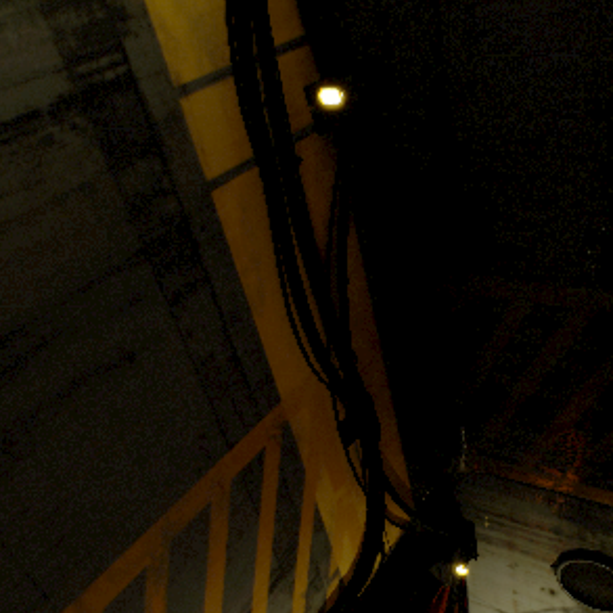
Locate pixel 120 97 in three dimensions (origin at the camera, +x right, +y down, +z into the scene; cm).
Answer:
(-73, -82, 318)

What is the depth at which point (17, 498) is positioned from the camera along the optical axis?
115 inches

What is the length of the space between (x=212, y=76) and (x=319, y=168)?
2.96ft

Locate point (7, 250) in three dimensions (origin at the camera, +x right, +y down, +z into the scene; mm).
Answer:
(-1093, -171, 2848)

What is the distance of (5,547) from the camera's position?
2899mm

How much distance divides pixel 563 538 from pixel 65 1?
549 centimetres

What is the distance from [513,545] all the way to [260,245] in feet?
14.2

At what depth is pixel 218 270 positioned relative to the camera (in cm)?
369

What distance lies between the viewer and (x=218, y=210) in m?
3.66

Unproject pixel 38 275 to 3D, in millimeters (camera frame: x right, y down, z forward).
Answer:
(-1026, -83, 2948)

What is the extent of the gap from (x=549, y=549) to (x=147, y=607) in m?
4.16

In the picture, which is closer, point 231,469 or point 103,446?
point 103,446

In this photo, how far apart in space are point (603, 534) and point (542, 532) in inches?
24.9

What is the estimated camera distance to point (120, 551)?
334 centimetres

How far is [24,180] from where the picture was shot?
9.46 feet

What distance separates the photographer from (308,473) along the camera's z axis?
4488 millimetres

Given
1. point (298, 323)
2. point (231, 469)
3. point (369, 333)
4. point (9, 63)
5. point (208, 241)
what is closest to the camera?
point (9, 63)

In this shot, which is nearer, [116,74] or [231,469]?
[116,74]

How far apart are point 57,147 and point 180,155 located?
61 centimetres

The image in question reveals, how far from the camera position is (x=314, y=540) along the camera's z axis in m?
4.63

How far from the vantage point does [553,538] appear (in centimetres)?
591

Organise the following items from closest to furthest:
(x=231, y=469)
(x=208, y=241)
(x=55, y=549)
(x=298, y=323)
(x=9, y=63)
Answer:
(x=9, y=63), (x=55, y=549), (x=208, y=241), (x=231, y=469), (x=298, y=323)
